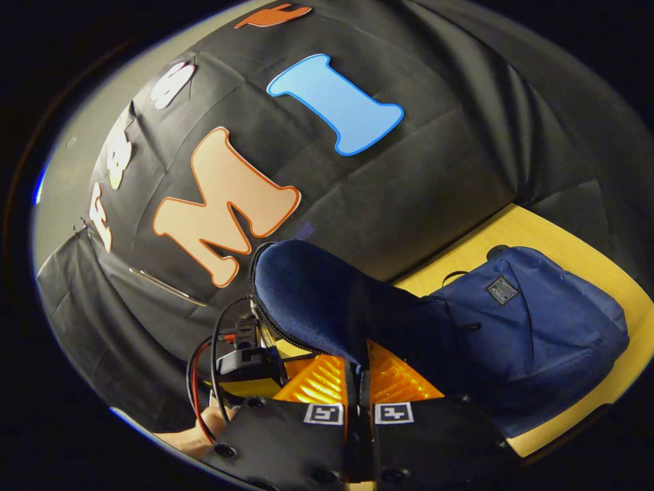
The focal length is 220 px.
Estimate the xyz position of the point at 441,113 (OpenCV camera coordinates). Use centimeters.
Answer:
(21.4, -30.4, 31.9)

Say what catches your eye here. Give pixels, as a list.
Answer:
- yellow table (557,239)

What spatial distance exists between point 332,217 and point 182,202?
39.4 cm

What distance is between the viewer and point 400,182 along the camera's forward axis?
0.404 m

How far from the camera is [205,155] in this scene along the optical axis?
1.382ft

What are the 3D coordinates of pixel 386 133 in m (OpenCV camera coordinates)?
(0.105, -0.244, 0.359)

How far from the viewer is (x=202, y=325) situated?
2.634 ft

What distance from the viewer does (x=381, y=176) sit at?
40.3 cm

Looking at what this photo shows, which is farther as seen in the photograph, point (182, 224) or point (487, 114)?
point (182, 224)

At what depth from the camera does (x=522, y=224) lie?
0.339 m

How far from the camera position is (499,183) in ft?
1.243

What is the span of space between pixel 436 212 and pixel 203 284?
0.700 meters

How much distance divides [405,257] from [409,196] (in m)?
0.176

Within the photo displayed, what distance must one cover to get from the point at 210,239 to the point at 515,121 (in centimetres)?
81.1

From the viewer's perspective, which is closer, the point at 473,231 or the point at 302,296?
the point at 302,296

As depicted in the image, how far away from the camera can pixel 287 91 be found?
1.144ft

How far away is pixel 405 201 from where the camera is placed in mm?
424

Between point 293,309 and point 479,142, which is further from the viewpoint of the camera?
point 479,142
